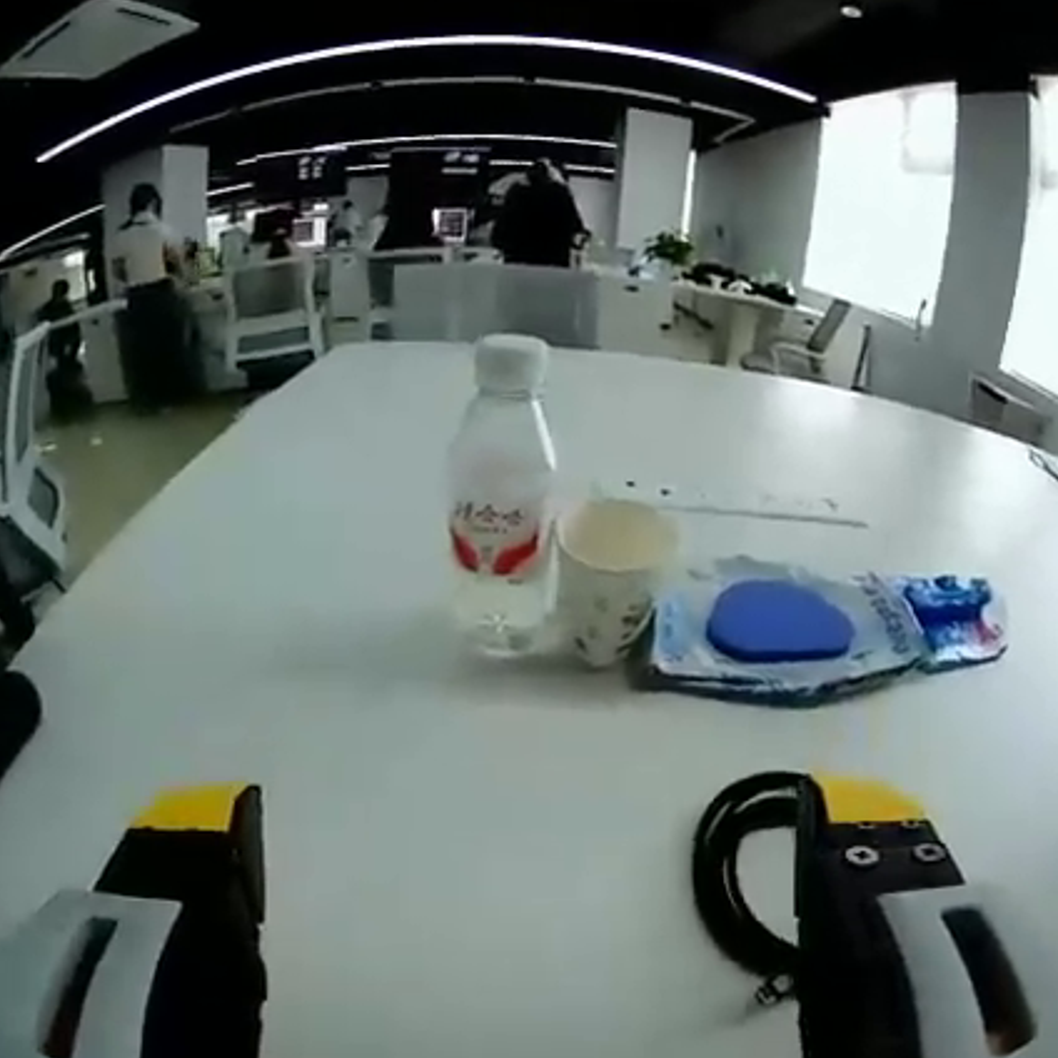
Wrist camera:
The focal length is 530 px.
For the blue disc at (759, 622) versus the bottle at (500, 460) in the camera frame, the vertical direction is down.
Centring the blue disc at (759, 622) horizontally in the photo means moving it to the left.
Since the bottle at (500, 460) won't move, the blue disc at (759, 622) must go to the left in the image to meet it.
